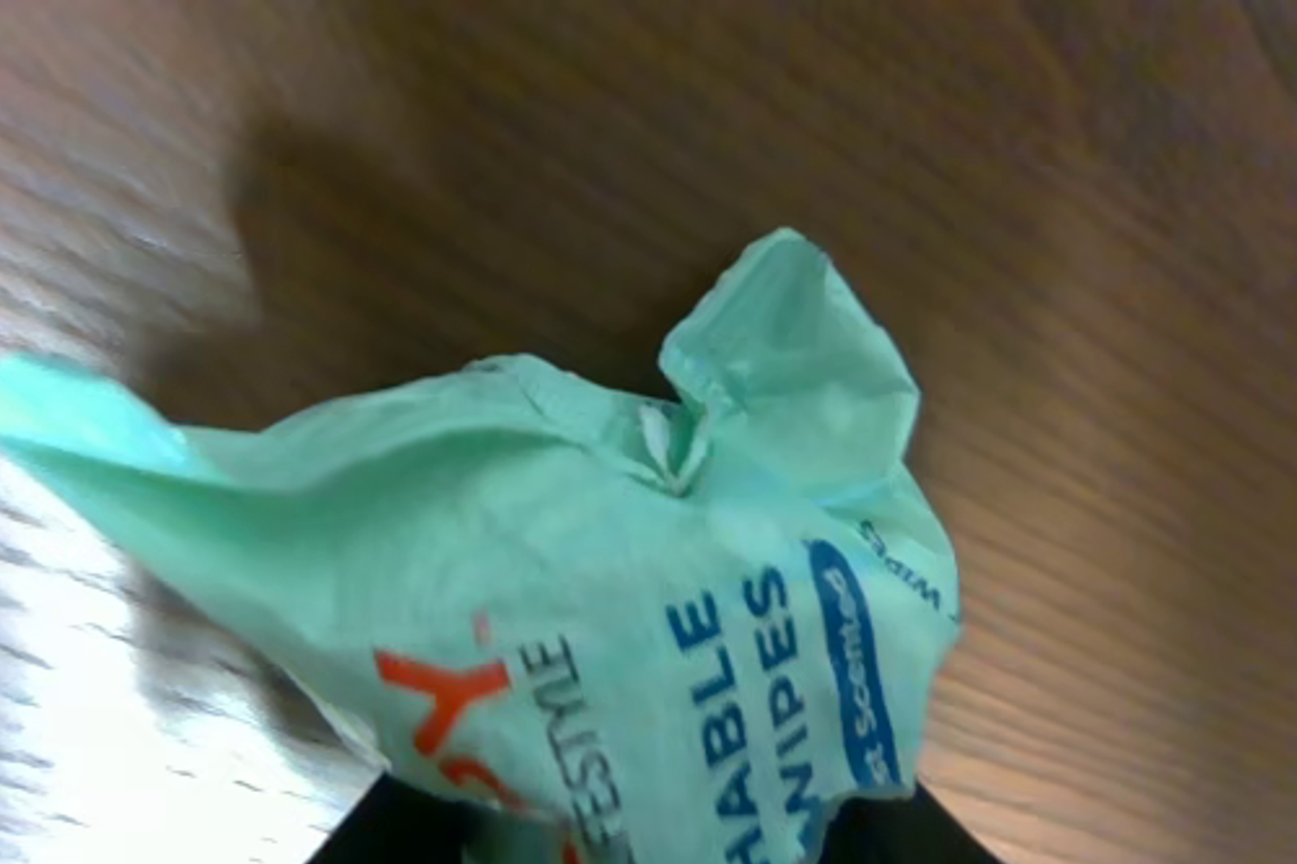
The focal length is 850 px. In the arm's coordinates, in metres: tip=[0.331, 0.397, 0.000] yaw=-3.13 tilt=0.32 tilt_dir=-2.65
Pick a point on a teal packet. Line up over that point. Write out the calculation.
Teal packet: at (590, 587)
Going straight down, the gripper lands at: (590, 723)
Error right in the picture ≈ -0.008 m
Error up in the picture ≈ 0.032 m
Picture right, in the arm's axes = (cos(yaw), sin(yaw)) = (cos(-3.13), sin(-3.13)) = (-1.000, -0.012)
Picture up, in the arm's axes = (-sin(yaw), cos(yaw)) = (0.012, -1.000)
Move = error right × picture right + error up × picture up = -0.008 × (-1.000, -0.012) + 0.032 × (0.012, -1.000) = (0.008, -0.032) m
Goal = tip + move = (0.331, 0.397) + (0.008, -0.032) = (0.339, 0.365) m
Distance to move = √(0.008² + (-0.032)²) = 0.033 m
Lined up to begin with (within 0.02 m)? 0.033 ≥ 0.02, so no
